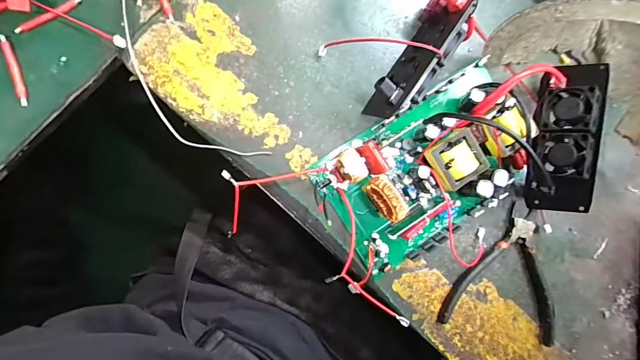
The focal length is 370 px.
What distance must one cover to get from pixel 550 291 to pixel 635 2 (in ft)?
0.90

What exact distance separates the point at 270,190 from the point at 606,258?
14.03 inches

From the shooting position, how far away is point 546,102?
0.35 metres

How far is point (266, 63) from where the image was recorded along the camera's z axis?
13.47 inches

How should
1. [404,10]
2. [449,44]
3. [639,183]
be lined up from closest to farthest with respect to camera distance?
[449,44] → [404,10] → [639,183]

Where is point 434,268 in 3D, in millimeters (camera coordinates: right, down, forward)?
(115, 89, 368)

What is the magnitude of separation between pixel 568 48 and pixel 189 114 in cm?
38.4

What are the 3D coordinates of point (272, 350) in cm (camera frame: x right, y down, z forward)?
(-4.9, 17.5, 37.6)

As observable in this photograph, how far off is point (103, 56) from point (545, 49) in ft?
1.39

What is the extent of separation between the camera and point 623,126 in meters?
0.37

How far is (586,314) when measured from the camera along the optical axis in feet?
1.31

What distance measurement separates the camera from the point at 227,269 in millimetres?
404

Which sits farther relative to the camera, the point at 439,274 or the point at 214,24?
the point at 439,274

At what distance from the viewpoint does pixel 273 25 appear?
0.34 metres

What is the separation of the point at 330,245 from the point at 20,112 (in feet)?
0.97

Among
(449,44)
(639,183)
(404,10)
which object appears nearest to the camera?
(449,44)

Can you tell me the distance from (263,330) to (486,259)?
0.24 metres

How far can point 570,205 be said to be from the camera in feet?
1.10

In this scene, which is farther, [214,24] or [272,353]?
[272,353]

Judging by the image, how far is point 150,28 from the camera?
32.6 cm

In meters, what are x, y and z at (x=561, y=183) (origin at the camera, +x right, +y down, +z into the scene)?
(0.231, 0.003, 0.350)

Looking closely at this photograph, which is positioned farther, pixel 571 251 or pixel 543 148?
pixel 571 251

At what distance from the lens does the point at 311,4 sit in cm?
34.5
